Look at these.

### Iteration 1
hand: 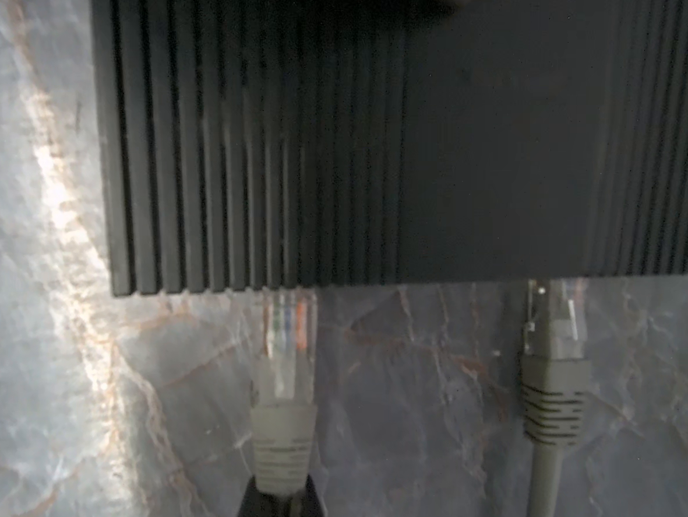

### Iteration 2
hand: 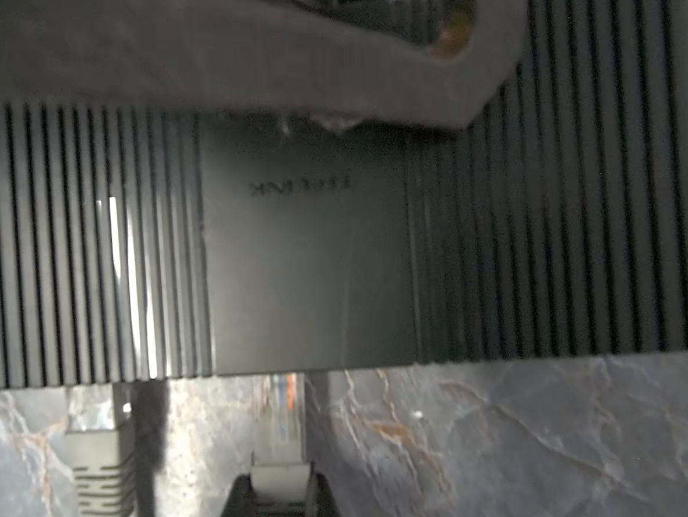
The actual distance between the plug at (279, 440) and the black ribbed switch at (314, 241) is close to 4.8 cm.
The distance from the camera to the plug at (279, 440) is 9.2 cm.
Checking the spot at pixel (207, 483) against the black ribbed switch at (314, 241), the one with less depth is the black ribbed switch at (314, 241).
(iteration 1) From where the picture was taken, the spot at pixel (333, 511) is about 10.7 cm away.
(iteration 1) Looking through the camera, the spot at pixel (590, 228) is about 8.5 cm away.
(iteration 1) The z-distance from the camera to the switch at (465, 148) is 7.5 cm.
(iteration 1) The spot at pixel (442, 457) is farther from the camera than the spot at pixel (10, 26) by 4.3 cm.
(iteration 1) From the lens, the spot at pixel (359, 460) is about 10.7 cm away.
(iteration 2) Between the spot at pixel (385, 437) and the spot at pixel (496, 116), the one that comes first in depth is the spot at pixel (496, 116).
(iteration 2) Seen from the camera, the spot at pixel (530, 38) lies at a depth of 8.2 cm.
